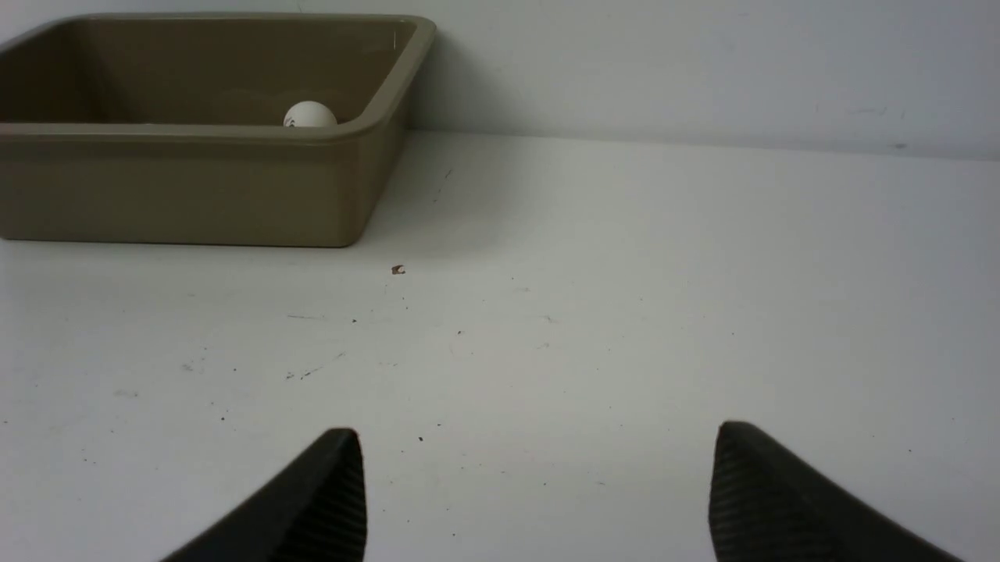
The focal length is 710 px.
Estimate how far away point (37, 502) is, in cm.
29.4
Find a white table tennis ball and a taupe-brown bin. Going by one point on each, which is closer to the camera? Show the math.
White table tennis ball: at (310, 114), depth ≈ 53.2 cm
Taupe-brown bin: at (151, 153), depth ≈ 39.5 cm
Depths: 39.5 < 53.2
Answer: taupe-brown bin
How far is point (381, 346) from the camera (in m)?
0.371
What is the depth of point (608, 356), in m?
0.360
